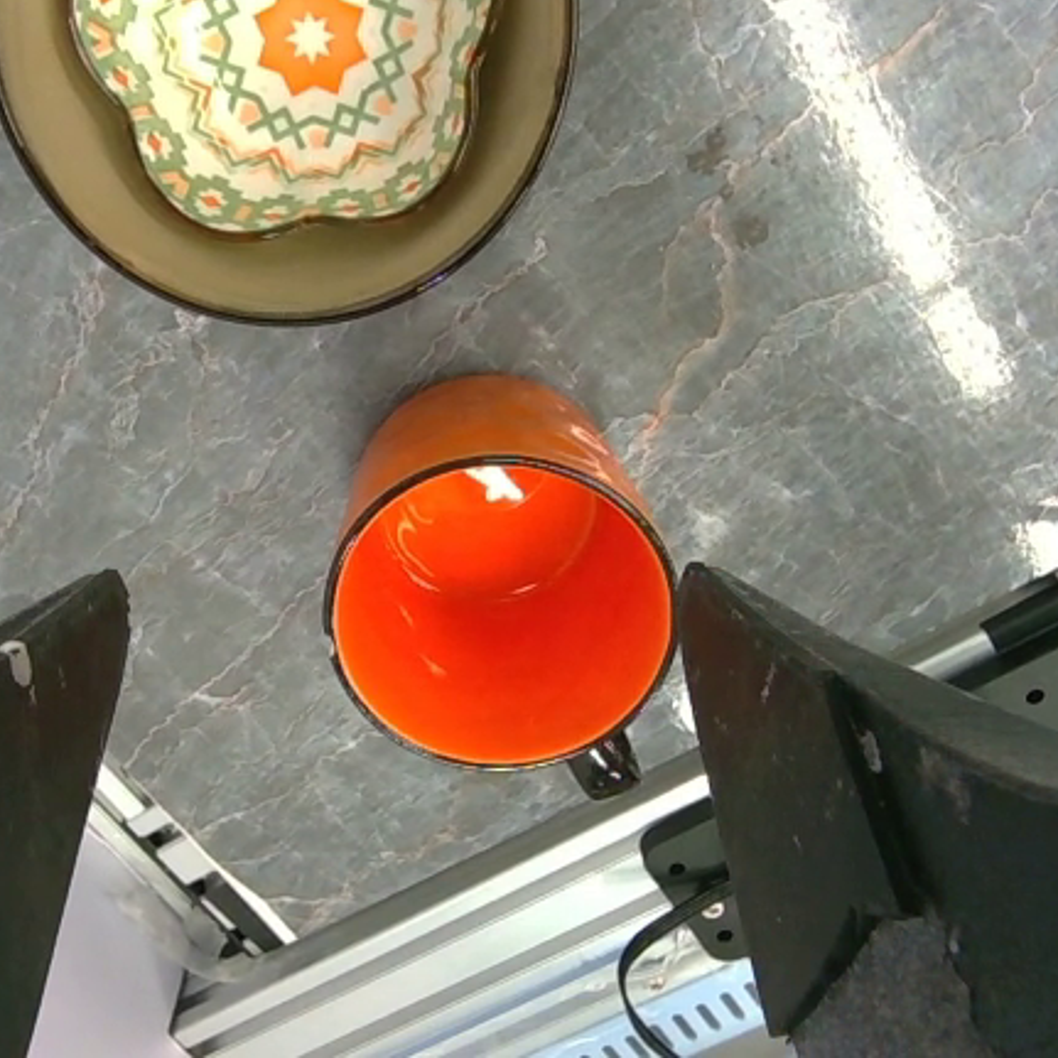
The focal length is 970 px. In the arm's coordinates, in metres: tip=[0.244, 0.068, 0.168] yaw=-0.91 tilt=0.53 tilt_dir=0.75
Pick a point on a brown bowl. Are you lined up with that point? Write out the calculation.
Brown bowl: at (317, 271)
Going straight down, the gripper lands at: (431, 355)
Offset right in the picture ≈ -0.026 m
Offset up in the picture ≈ 0.034 m
Picture right, in the arm's axes = (cos(yaw), sin(yaw)) = (cos(-0.91), sin(-0.91)) = (0.614, -0.790)
Picture up, in the arm's axes = (-sin(yaw), cos(yaw)) = (0.790, 0.614)
Move = offset right × picture right + offset up × picture up = -0.026 × (0.614, -0.790) + 0.034 × (0.790, 0.614) = (0.011, 0.041) m
New position = tip + move = (0.244, 0.068) + (0.011, 0.041) = (0.255, 0.109) m
Length of the move = √(0.011² + 0.041²) = 0.042 m
Lined up (within 0.02 m)? 0.042 ≥ 0.02, so no
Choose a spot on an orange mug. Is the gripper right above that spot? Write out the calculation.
Orange mug: at (504, 580)
Going straight down, the gripper lands at: (431, 355)
Offset right in the picture ≈ 0.025 m
Offset up in the picture ≈ -0.074 m
Picture right, in the arm's axes = (cos(yaw), sin(yaw)) = (cos(-0.91), sin(-0.91)) = (0.614, -0.790)
Picture up, in the arm's axes = (-sin(yaw), cos(yaw)) = (0.790, 0.614)
Move = offset right × picture right + offset up × picture up = 0.025 × (0.614, -0.790) + (-0.074) × (0.790, 0.614) = (-0.043, -0.065) m
New position = tip + move = (0.244, 0.068) + (-0.043, -0.065) = (0.201, 0.003) m
Length of the move = √((-0.043)² + (-0.065)²) = 0.078 m
Lined up (within 0.02 m)? 0.078 ≥ 0.02, so no
